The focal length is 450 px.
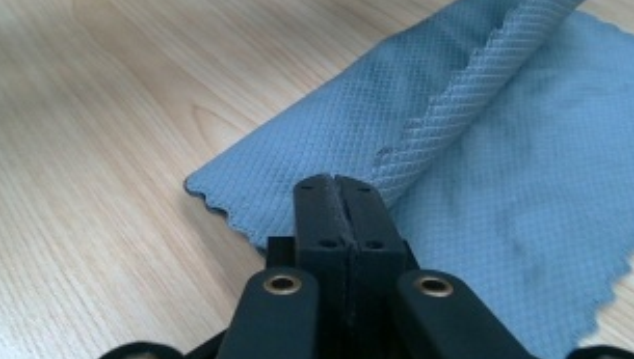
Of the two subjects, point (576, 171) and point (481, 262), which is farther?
point (576, 171)

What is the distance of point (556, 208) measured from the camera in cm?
18.0

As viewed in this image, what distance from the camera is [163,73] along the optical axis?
0.217m

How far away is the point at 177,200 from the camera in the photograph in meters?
0.170

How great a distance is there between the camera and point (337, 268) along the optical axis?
80 mm

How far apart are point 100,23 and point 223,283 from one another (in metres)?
0.171

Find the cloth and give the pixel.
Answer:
(479, 106)

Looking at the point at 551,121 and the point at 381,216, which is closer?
the point at 381,216

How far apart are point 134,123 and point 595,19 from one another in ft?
0.859

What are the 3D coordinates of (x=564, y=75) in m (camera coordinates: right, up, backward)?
(0.125, 0.052, -0.236)

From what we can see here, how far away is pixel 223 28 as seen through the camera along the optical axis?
0.244m

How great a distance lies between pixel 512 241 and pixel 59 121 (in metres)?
0.192

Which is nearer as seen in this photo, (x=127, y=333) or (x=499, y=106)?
(x=127, y=333)

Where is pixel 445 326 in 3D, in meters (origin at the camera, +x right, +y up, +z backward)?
(0.018, -0.021, -0.063)

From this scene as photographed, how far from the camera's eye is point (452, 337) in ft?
0.199

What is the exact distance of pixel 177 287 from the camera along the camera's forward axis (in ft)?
0.483

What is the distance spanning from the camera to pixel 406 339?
68 millimetres

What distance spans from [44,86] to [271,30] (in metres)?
0.116
